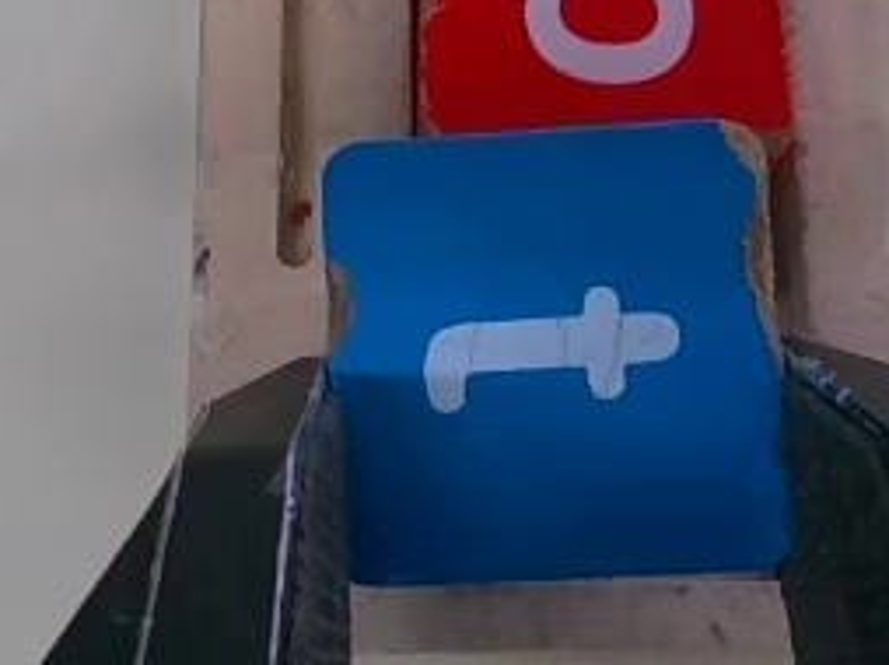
Query: Would a 7 cm slot accommodate the blue block at [558, 351] widthwise? Write 1 for yes and 0 for no.
Result: 1
Query: How far away does the blue block at [558, 351] sit from the point where this was shot?
Result: 9 cm
